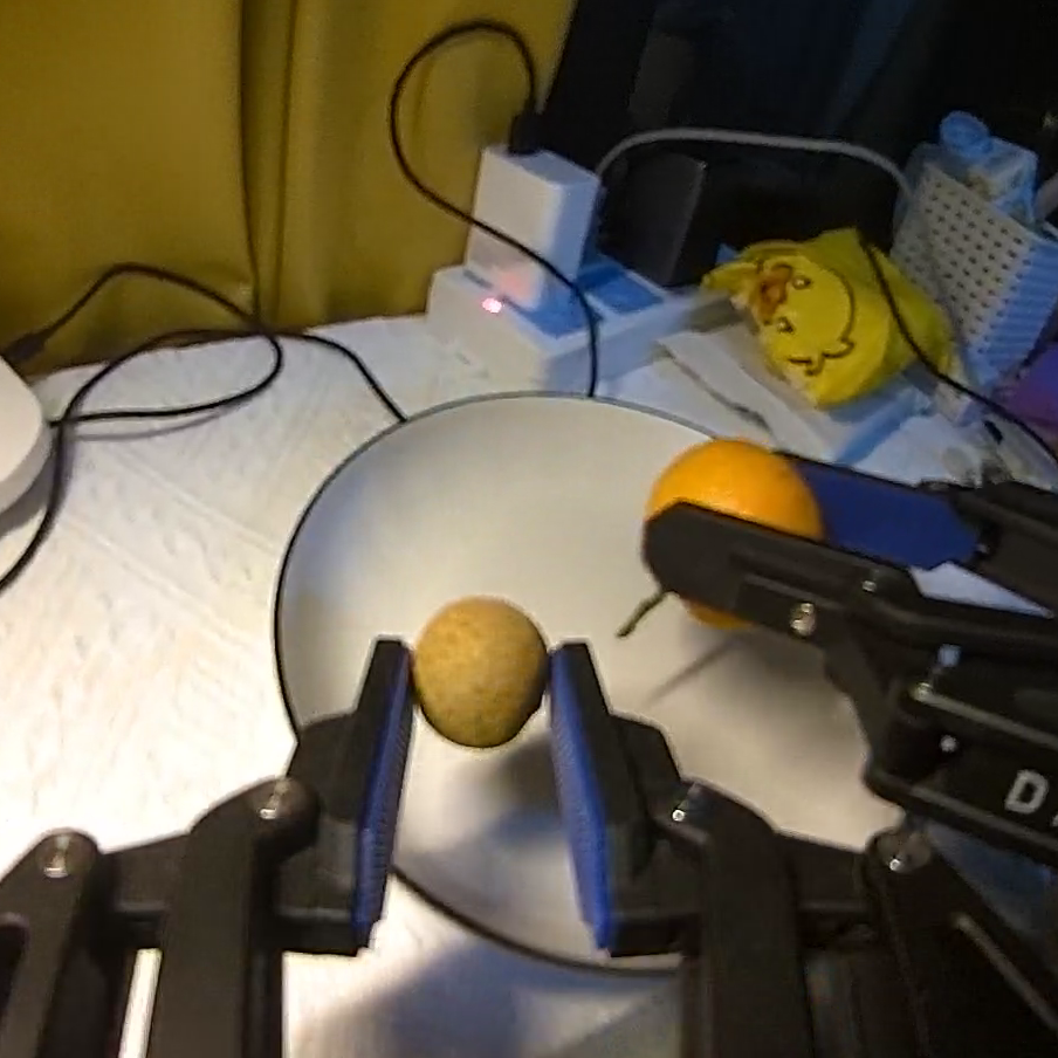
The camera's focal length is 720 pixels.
In reality, the small brown-green kiwi at column 478, row 652 is 2 centimeters wide.
